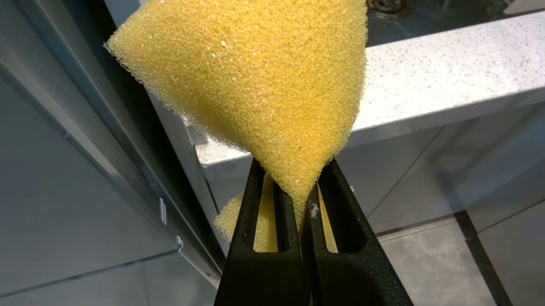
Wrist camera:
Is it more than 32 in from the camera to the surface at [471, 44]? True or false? false
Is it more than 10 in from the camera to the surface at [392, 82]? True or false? true
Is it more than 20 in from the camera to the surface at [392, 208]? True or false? true
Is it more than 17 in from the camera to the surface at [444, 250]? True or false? true
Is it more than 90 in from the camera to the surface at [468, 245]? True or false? false
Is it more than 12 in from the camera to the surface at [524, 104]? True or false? true
